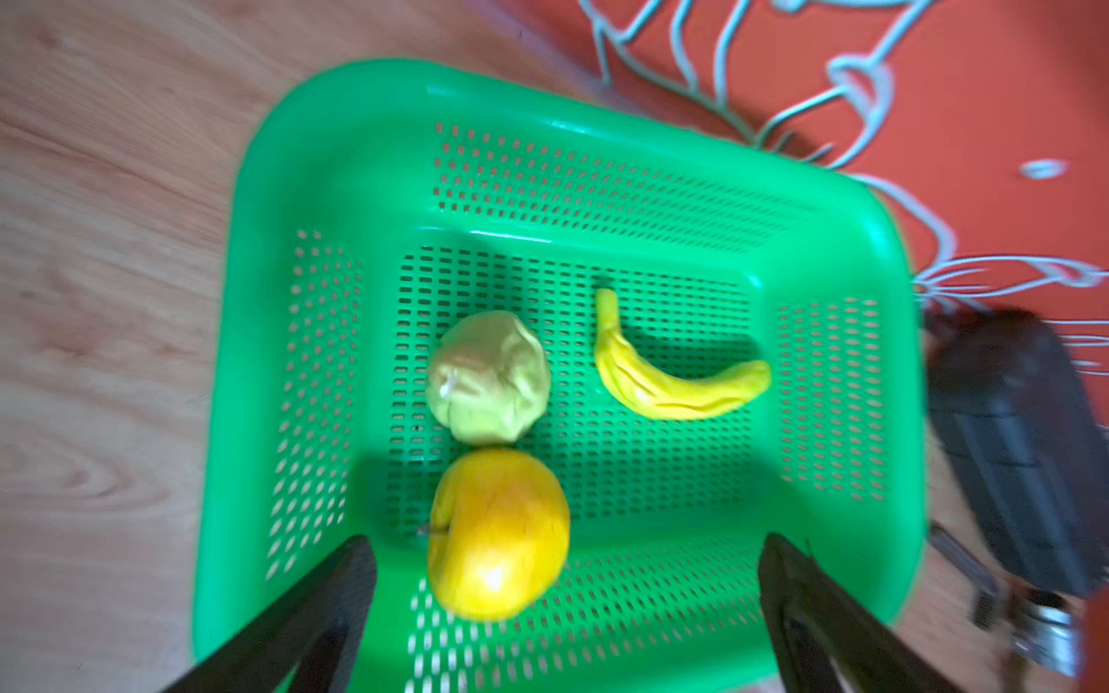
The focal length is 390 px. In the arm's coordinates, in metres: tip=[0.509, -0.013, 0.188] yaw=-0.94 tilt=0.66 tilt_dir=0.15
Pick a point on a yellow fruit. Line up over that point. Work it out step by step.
Yellow fruit: pixel (498, 535)
Going straight down, the gripper lands at: (486, 465)
Gap right in the picture ~ 0.003 m
Gap up in the picture ~ -0.026 m
Picture right, in the arm's axes = (cos(yaw), sin(yaw)) = (cos(-0.94), sin(-0.94)) = (0.590, -0.808)
Picture up, in the arm's axes = (-sin(yaw), cos(yaw)) = (0.808, 0.590)
Move = gap right * picture right + gap up * picture up = 0.003 * (0.590, -0.808) + (-0.026) * (0.808, 0.590) = (-0.019, -0.018) m
New position = tip + move = (0.509, -0.013) + (-0.019, -0.018) = (0.490, -0.031) m
Distance to move = sqrt((-0.019)**2 + (-0.018)**2) = 0.026 m
Lined up before moving (within 0.02 m)? 0.026 >= 0.02, so no
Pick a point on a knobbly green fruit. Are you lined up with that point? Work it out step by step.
Knobbly green fruit: pixel (488, 379)
Going straight down, the gripper lands at: (486, 465)
Gap right in the picture ~ -0.001 m
Gap up in the picture ~ 0.041 m
Picture right, in the arm's axes = (cos(yaw), sin(yaw)) = (cos(-0.94), sin(-0.94)) = (0.590, -0.808)
Picture up, in the arm's axes = (-sin(yaw), cos(yaw)) = (0.808, 0.590)
Move = gap right * picture right + gap up * picture up = -0.001 * (0.590, -0.808) + 0.041 * (0.808, 0.590) = (0.033, 0.025) m
New position = tip + move = (0.509, -0.013) + (0.033, 0.025) = (0.542, 0.012) m
Distance to move = sqrt(0.033**2 + 0.025**2) = 0.041 m
Lined up (within 0.02 m)? 0.041 >= 0.02, so no
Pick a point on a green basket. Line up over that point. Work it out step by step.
Green basket: pixel (252, 240)
Going straight down, the gripper lands at: (486, 465)
Gap right in the picture ~ -0.092 m
Gap up in the picture ~ 0.088 m
Picture right, in the arm's axes = (cos(yaw), sin(yaw)) = (cos(-0.94), sin(-0.94)) = (0.590, -0.808)
Picture up, in the arm's axes = (-sin(yaw), cos(yaw)) = (0.808, 0.590)
Move = gap right * picture right + gap up * picture up = -0.092 * (0.590, -0.808) + 0.088 * (0.808, 0.590) = (0.017, 0.126) m
New position = tip + move = (0.509, -0.013) + (0.017, 0.126) = (0.526, 0.113) m
Distance to move = sqrt(0.017**2 + 0.126**2) = 0.127 m
Lined up before moving (within 0.02 m)? 0.127 >= 0.02, so no
